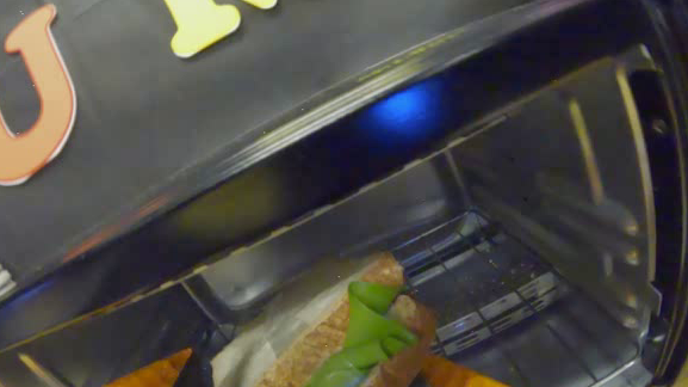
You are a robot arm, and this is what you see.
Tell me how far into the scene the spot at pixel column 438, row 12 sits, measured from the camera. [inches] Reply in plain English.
The spot at pixel column 438, row 12 has a depth from the camera of 19.5 inches.
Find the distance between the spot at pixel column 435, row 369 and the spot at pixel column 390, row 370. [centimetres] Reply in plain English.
Measured point to point, the spot at pixel column 435, row 369 and the spot at pixel column 390, row 370 are 1.7 centimetres apart.
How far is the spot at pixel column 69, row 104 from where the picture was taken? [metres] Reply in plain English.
In camera coordinates, the spot at pixel column 69, row 104 has a depth of 0.485 metres.
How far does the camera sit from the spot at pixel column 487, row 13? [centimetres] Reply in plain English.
In camera coordinates, the spot at pixel column 487, row 13 has a depth of 49.4 centimetres.
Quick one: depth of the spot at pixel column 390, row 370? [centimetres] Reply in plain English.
From the lens, the spot at pixel column 390, row 370 is about 12.2 centimetres away.
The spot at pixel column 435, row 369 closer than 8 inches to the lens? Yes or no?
Yes
